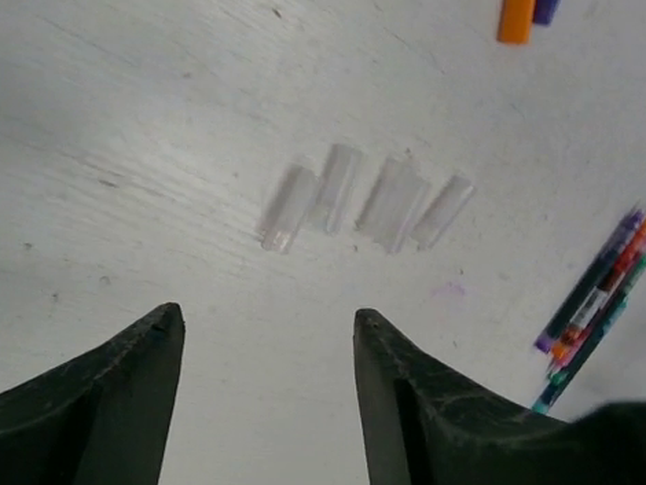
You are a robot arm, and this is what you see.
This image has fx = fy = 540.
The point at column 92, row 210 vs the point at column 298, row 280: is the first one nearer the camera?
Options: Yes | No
Yes
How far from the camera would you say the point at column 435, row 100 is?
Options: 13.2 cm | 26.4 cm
26.4 cm
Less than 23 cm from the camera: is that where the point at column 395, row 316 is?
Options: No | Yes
No
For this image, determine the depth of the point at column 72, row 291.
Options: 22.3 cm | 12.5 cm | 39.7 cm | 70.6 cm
22.3 cm
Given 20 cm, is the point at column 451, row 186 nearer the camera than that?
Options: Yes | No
No
